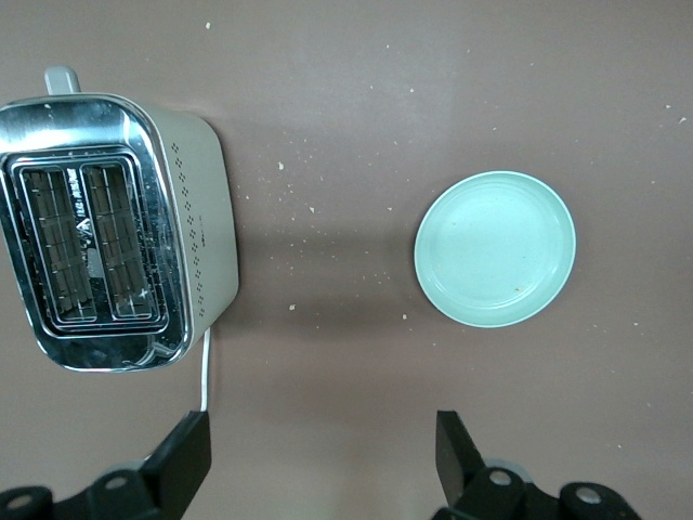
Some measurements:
Which one is closer to the lens, the spot at pixel (225, 406) or the spot at pixel (108, 483), in this image?
[1] the spot at pixel (108, 483)
[2] the spot at pixel (225, 406)
1
What's the camera depth reading for the spot at pixel (115, 33)?
[1] 13.6 centimeters
[2] 48.6 centimeters
[3] 31.8 centimeters
[4] 20.8 centimeters
2
What is the depth value of the spot at pixel (463, 469)?
[1] 11.4 centimeters
[2] 30.5 centimeters
[3] 18.7 centimeters
1
How far does the camera sit from the spot at pixel (588, 88)?
[1] 49.1 centimeters
[2] 166.7 centimeters
[3] 90.5 centimeters
1
the depth at the spot at pixel (328, 451)?
[1] 62.6 centimeters
[2] 38.7 centimeters
1
If I'm looking through this camera, how far away is the spot at pixel (400, 419)?
[1] 6.9 centimeters
[2] 61.0 centimeters
[3] 14.3 centimeters
[4] 29.5 centimeters
2
